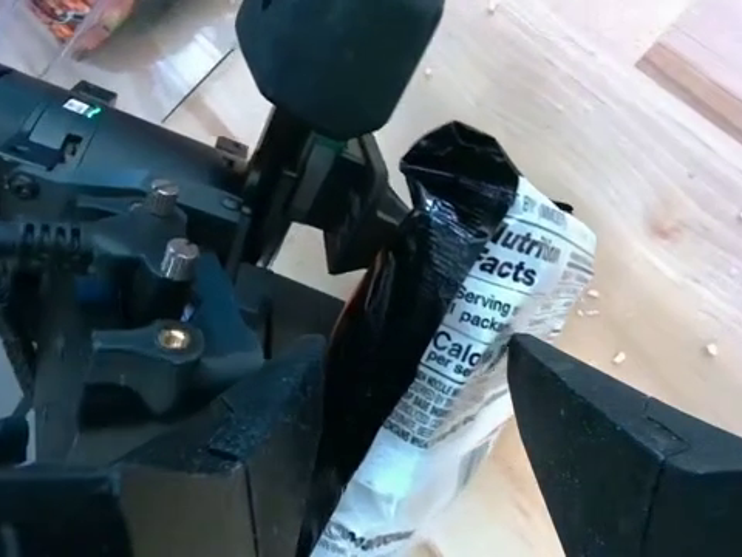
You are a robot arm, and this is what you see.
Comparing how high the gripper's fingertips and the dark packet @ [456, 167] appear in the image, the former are lower.
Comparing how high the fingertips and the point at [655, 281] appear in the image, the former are lower.
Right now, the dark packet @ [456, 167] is 0.043 m from the gripper tips.
